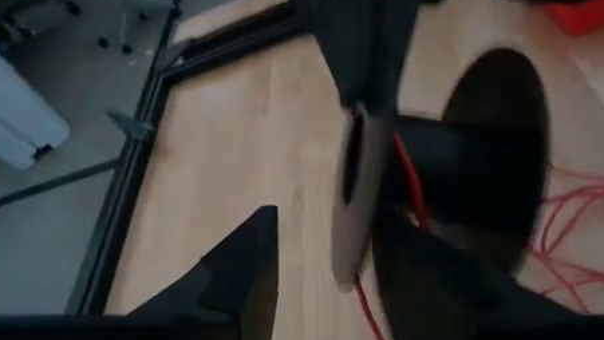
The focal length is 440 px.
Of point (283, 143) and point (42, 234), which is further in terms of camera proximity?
point (42, 234)

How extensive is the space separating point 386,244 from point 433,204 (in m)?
0.027

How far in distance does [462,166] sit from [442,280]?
5.1 centimetres

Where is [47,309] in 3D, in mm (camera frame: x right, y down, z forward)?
(-968, 532, 1630)

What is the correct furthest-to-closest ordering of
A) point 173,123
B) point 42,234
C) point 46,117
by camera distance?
point 46,117 > point 42,234 > point 173,123

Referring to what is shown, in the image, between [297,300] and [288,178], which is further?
[288,178]

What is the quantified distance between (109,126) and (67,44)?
1516mm

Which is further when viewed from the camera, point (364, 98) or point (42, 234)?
point (42, 234)

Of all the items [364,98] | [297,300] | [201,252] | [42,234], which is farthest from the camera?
[42,234]

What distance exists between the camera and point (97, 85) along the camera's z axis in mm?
2658

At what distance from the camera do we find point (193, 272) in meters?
0.070

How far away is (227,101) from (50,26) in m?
4.102

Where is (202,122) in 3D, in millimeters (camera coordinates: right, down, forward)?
(-130, -62, 561)

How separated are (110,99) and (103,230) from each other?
88.03 inches

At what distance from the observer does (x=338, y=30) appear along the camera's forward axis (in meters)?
0.113

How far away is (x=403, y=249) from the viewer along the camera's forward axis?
84 millimetres

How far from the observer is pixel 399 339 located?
0.088m

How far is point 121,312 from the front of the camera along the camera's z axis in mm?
421

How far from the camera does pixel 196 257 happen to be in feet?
1.394

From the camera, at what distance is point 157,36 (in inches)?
107.28

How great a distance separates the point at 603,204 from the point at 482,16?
24.8 centimetres

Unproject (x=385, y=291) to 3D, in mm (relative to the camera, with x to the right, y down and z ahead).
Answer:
(18, 26, 96)

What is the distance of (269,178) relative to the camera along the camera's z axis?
0.449 metres
